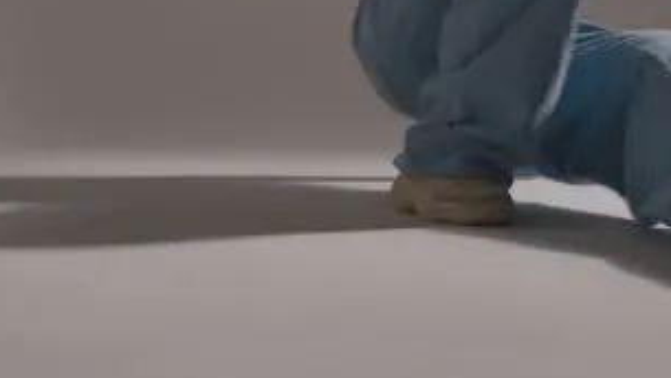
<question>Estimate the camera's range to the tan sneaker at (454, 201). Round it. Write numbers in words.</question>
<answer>three hundred forty-six centimetres</answer>
